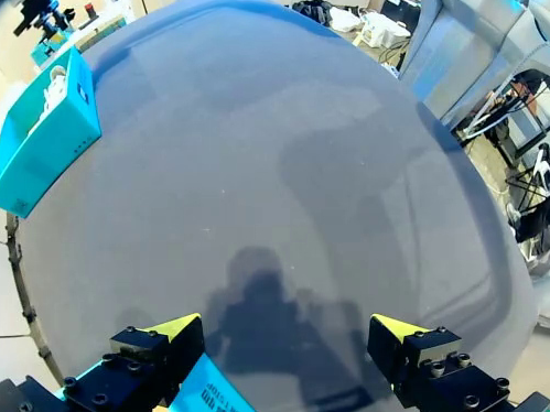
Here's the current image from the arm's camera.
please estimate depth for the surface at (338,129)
385mm

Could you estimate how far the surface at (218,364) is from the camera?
256mm

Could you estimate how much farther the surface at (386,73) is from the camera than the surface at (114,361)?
407mm

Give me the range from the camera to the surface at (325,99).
409mm

